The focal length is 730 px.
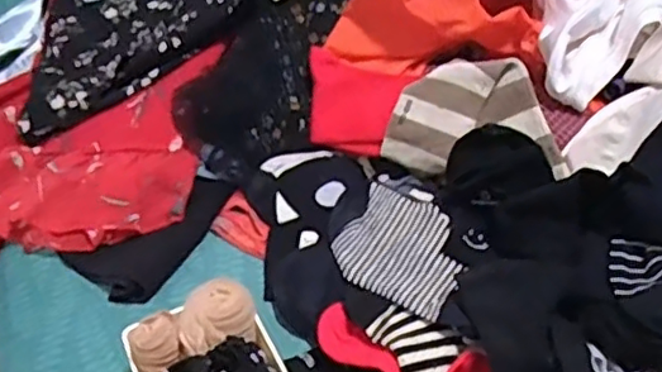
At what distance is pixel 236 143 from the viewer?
0.675 m

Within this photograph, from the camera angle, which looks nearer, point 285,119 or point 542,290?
point 542,290

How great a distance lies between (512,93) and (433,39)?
117 mm

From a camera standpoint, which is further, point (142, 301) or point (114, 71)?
point (114, 71)

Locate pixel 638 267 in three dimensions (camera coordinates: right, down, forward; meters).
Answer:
(0.211, 0.056, 0.499)

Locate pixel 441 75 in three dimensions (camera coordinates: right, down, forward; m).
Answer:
(0.093, -0.093, 0.614)

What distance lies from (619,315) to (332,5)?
0.420m

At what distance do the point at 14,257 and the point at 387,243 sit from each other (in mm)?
347

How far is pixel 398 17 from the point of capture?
660 mm

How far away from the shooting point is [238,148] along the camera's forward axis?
674 mm

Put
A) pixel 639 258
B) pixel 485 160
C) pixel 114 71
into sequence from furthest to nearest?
1. pixel 114 71
2. pixel 485 160
3. pixel 639 258

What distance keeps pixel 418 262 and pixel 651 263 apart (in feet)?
0.536

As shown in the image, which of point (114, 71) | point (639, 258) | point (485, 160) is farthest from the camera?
point (114, 71)

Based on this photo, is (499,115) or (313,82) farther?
(313,82)

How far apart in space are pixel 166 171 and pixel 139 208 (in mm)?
40

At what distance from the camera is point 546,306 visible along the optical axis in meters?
0.504

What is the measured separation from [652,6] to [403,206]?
0.264 meters

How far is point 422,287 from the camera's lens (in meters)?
0.544

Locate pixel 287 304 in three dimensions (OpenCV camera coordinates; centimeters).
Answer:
(-3.4, 9.4, 58.0)

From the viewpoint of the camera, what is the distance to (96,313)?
0.587 meters

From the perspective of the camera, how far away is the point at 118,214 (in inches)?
24.91

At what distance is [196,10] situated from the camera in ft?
2.286

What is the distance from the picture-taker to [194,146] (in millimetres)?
682
